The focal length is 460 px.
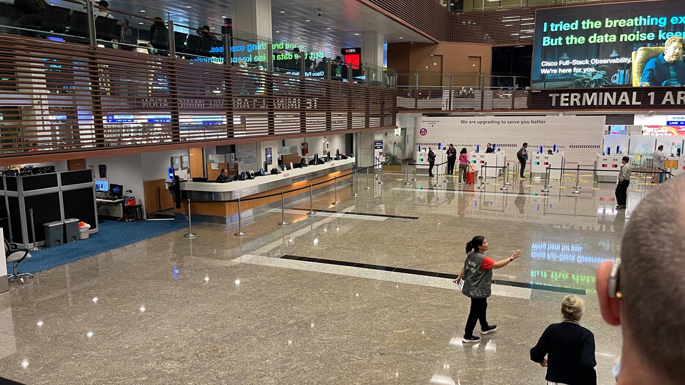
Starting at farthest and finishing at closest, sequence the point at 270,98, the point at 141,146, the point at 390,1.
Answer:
1. the point at 390,1
2. the point at 270,98
3. the point at 141,146

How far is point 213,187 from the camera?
1255cm

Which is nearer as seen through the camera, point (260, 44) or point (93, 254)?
point (93, 254)

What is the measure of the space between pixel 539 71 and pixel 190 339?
2258 centimetres

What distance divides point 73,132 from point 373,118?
15148 millimetres

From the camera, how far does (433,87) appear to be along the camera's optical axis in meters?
24.1

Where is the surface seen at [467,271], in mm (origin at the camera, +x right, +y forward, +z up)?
(1505, 5555, -958)

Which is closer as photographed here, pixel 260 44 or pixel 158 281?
pixel 158 281

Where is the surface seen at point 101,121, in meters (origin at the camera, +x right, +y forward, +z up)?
(-4.45, 8.48, 1.30)

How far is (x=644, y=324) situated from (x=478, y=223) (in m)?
11.9

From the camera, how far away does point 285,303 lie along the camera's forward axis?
697 centimetres

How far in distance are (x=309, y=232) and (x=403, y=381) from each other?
6.68 m

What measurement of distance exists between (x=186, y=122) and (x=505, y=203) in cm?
998

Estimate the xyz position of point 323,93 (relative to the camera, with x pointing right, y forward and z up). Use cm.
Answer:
(-67, 1673, 361)

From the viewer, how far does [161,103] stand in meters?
9.88

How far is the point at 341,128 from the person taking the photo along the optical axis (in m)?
18.4

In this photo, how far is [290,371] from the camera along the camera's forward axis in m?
5.07

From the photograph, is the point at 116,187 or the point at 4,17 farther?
the point at 116,187

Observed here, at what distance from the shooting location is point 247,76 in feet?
40.8

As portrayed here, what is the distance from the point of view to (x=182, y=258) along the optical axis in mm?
9461

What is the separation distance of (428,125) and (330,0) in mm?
9731

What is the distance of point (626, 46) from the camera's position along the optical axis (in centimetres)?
2175

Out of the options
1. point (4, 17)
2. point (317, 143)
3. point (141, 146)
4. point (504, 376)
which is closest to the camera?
point (504, 376)
